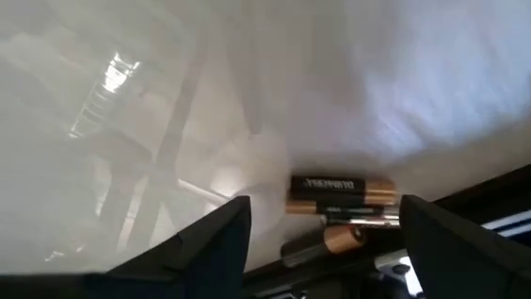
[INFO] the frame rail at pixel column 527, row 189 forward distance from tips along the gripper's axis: 1.6 centimeters
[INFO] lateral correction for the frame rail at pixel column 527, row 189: right
